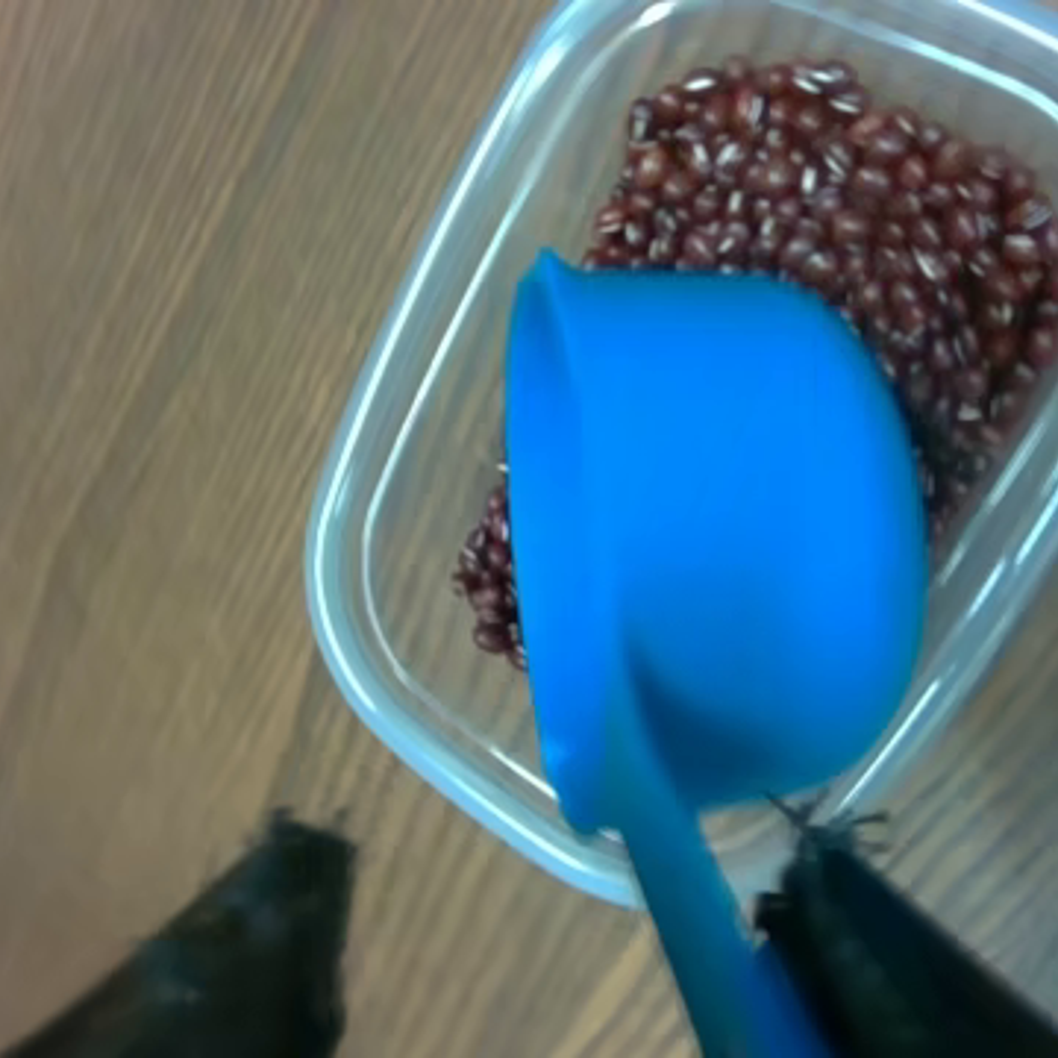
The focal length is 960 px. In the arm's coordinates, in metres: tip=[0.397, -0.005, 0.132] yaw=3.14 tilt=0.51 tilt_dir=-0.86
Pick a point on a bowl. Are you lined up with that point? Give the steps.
Bowl: at (1003, 72)
Where the gripper would land: (783, 643)
Offset right in the image ≈ 0.042 m
Offset up in the image ≈ 0.102 m
Image right, in the arm's axes = (cos(yaw), sin(yaw)) = (cos(3.14), sin(3.14)) = (-1.000, 0.002)
Image up, in the arm's axes = (-sin(yaw), cos(yaw)) = (-0.002, -1.000)
Move = offset right × image right + offset up × image up = 0.042 × (-1.000, 0.002) + 0.102 × (-0.002, -1.000) = (-0.042, -0.102) m
Target = tip + move = (0.397, -0.005) + (-0.042, -0.102) = (0.355, -0.107) m
Length of the move = √((-0.042)² + (-0.102)²) = 0.110 m
Lined up (within 0.02 m)? 0.110 ≥ 0.02, so no
